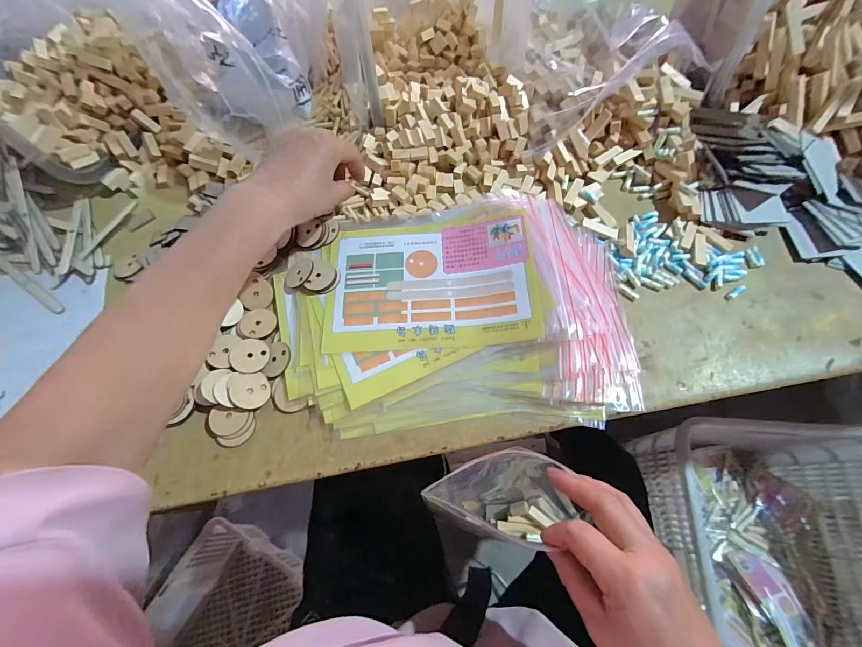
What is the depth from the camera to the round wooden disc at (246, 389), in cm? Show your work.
Edges: (227, 391), (271, 391)
True size across the line of sight ~ 4.1 cm
Size in pixels = 271 - 227 = 44 px
Focal length ~ 380 px
Distance from the camera = focal length * true size / size in pixels = 380 * 4.1 / 44 = 35.4 cm
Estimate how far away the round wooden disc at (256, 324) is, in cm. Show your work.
Edges: (236, 326), (276, 326)
True size across the line of sight ~ 4.0 cm
Size in pixels = 276 - 236 = 40 px
Distance from the camera = focal length * true size / size in pixels = 380 * 4.0 / 40 = 38.0 cm
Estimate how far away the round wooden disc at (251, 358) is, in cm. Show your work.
Edges: (228, 356), (269, 356)
True size across the line of sight ~ 4.0 cm
Size in pixels = 269 - 228 = 41 px
Distance from the camera = focal length * true size / size in pixels = 380 * 4.0 / 41 = 37.1 cm
